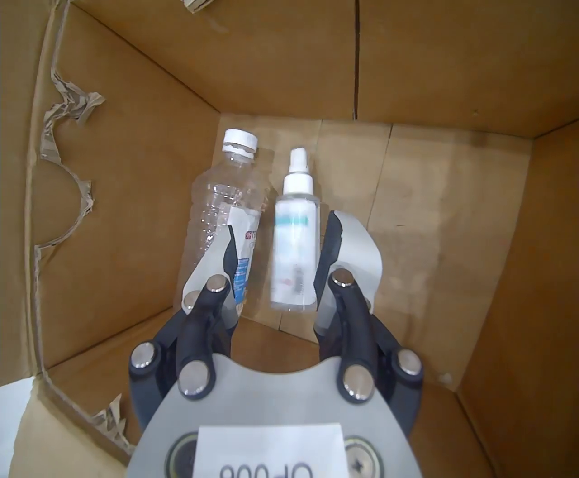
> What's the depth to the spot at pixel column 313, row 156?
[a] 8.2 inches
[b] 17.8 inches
a
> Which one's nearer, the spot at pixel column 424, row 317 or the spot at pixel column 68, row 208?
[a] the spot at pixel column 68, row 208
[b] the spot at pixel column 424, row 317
a
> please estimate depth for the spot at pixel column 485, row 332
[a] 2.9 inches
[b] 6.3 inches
b
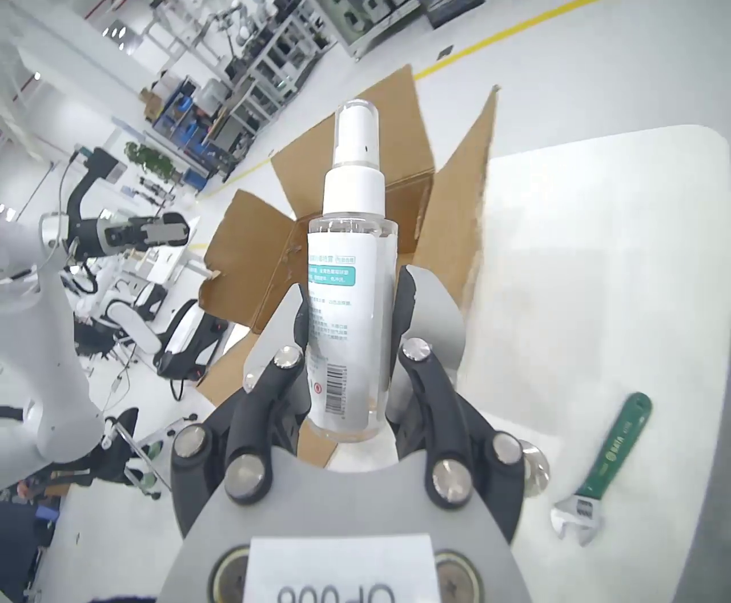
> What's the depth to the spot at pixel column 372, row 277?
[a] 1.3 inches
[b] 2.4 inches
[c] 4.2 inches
c
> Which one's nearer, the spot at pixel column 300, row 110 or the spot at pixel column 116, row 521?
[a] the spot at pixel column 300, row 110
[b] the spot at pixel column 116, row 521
b
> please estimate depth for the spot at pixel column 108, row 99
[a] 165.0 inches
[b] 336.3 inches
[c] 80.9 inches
a
